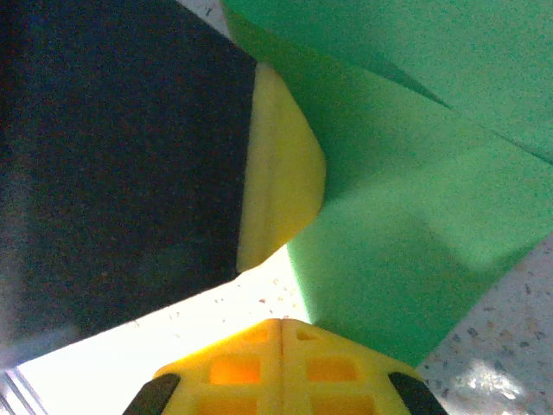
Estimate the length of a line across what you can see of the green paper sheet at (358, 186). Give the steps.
Physical size ≈ 6.4 cm
Endpoints: (305, 307), (403, 87)
Apparent size = √((403 − 305)² + (307 − 87)²) = 241 px
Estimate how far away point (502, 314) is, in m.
0.07
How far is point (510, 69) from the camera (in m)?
0.07
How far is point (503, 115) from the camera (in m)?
0.07
